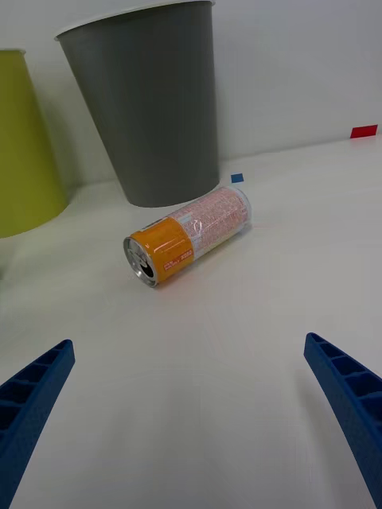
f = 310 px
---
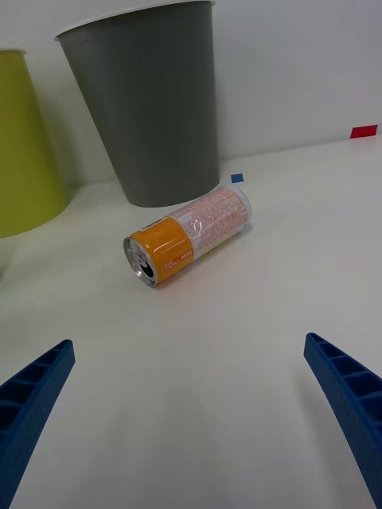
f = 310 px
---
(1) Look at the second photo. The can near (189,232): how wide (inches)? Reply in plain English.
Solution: The estimated width of the can near (189,232) is 2.0 inches.
